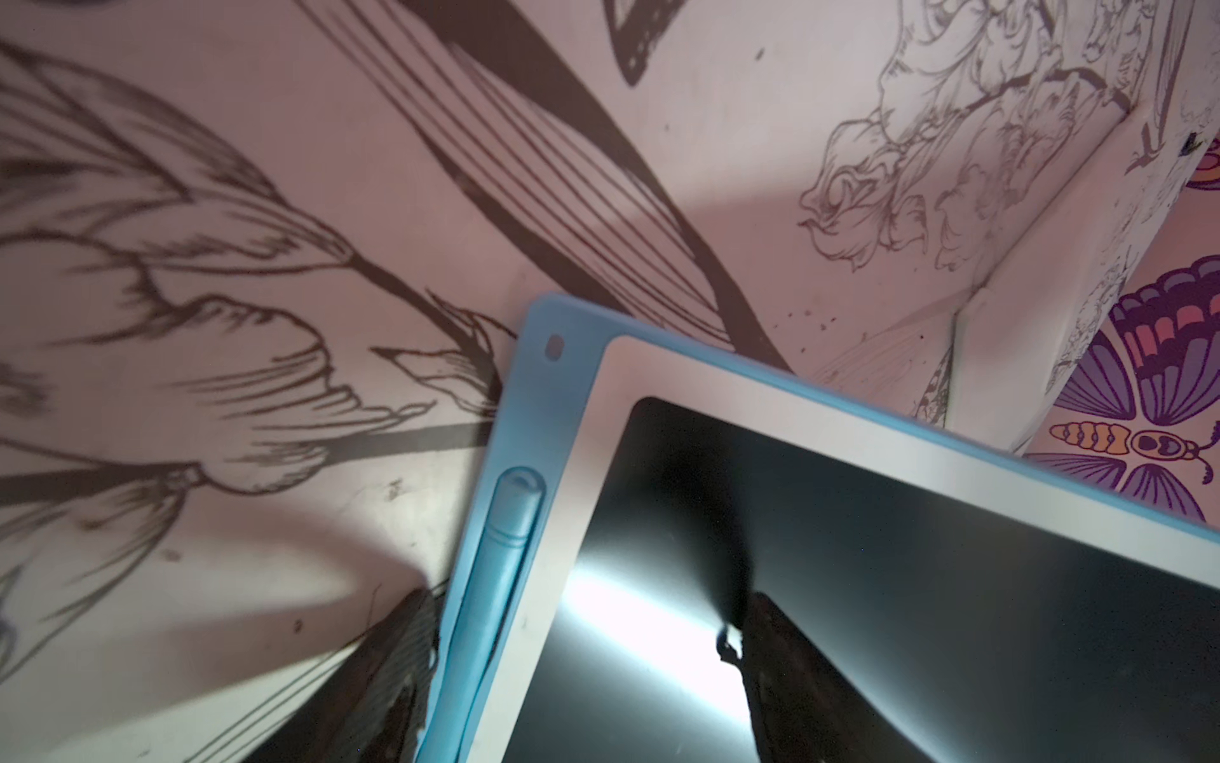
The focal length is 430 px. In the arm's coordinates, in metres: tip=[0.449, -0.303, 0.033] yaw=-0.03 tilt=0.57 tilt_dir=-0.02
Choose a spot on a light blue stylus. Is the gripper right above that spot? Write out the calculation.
Light blue stylus: at (508, 548)
Where the gripper would land: (590, 614)
Error right in the image ~ -0.015 m
Error up in the image ~ 0.022 m
Image right, in the arm's axes = (cos(yaw), sin(yaw)) = (cos(-0.03), sin(-0.03)) = (1.000, -0.030)
Image up, in the arm's axes = (-sin(yaw), cos(yaw)) = (0.030, 1.000)
Move = error right * image right + error up * image up = -0.015 * (1.000, -0.030) + 0.022 * (0.030, 1.000) = (-0.014, 0.022) m
Goal = tip + move = (0.449, -0.303) + (-0.014, 0.022) = (0.435, -0.281) m
Length of the move = sqrt((-0.014)**2 + 0.022**2) = 0.026 m
Lined up (within 0.02 m)? 0.026 >= 0.02, so no
